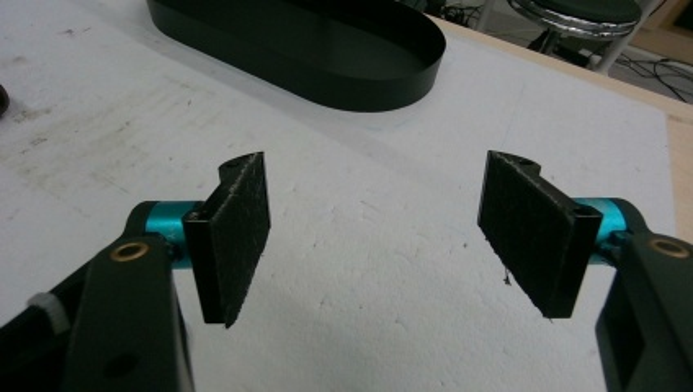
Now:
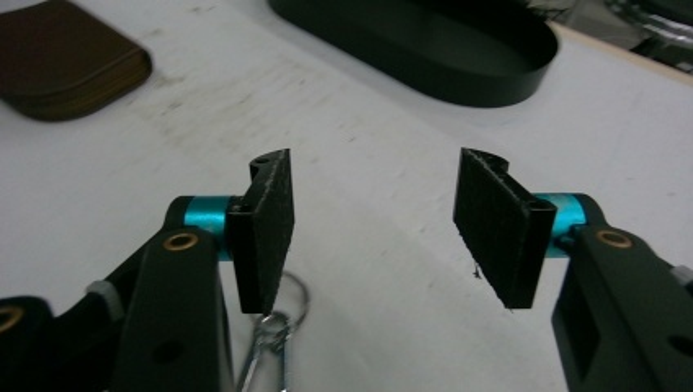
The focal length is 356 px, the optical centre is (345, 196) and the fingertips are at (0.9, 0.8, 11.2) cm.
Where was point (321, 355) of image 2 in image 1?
out of view
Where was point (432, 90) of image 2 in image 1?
[325, 99]
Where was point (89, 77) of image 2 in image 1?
out of view
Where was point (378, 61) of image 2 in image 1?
[269, 74]
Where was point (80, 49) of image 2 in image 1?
out of view
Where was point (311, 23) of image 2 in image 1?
[197, 40]
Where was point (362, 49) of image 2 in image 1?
[252, 63]
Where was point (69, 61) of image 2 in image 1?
out of view
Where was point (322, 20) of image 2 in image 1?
[207, 36]
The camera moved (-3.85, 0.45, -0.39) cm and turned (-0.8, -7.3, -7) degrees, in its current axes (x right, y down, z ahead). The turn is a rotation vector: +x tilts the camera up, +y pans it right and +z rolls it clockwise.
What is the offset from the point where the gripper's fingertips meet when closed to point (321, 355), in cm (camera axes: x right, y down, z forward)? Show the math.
Same point in image 1: out of view, so can't triangulate
Depth by eye ≈ 15.4 cm
Right of the camera = (x - centre x) * depth / focal length = (321 - 345) * 15.4 / 356 = -1.0 cm
Down from the camera = (y - centre y) * depth / focal length = (355 - 196) * 15.4 / 356 = 6.9 cm
From the fingertips = (right, down, depth) - fingertips = (-1.0, 6.9, 15.4) - (0.9, 0.8, 11.2) = (-1.9, 6.1, 4.2) cm
Between the fingers? no
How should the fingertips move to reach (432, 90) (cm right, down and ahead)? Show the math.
Same point in image 1: (325, 99)
Lens distortion: small
Corrected for the turn = (325, 99) rotated by (0.8, 7.3, 7) degrees = (383, 94)
Disparity in x = 383 - 432 = -49 px
Pixels from centre = 383 - 345 = 38 px
Depth = (focal length * move right - pixels from centre * move ahead) / disparity = (356 * (-3.85) - 38 * (-0.39)) / (-49) = (-1370.6 - (-14.82)) / (-49) = -1355.78 / (-49) = 27.7 cm
Right of the camera = (x - centre x) * depth / focal length = (432 - 345) * 27.7 / 356 = 6.8 cm
Down from the camera = (y - centre y) * depth / focal length = (90 - 196) * 27.7 / 356 = -8.2 cm
From the fingertips = (right, down, depth) - fingertips = (6.8, -8.2, 27.7) - (0.9, 0.8, 11.2) = (5.9, -9.0, 16.5) cm
Between the fingers? no
